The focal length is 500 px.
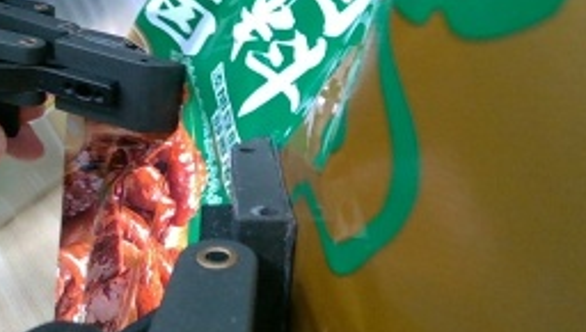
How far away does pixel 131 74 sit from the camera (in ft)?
0.472

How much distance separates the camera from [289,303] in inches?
3.44

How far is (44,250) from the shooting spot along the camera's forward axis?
26.7cm

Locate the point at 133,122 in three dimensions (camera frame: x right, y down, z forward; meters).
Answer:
(-0.050, -0.014, 0.151)

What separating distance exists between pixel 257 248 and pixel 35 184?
0.278m

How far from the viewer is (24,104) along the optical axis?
144 millimetres

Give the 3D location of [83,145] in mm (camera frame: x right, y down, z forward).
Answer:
(-83, -8, 187)

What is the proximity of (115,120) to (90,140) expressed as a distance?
0.139 ft

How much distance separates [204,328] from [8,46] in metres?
0.118

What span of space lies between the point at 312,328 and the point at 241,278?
0.017m

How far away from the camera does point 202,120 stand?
0.148m

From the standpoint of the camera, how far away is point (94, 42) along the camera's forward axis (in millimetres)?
148

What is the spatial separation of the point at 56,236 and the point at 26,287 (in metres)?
0.034

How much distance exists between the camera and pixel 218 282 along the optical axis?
6.8cm

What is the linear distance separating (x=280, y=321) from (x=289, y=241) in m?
0.015

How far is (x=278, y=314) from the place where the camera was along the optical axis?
0.087 m

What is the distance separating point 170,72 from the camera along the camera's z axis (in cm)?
14.6

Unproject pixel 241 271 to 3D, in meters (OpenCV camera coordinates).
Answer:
(-0.008, 0.015, 0.071)
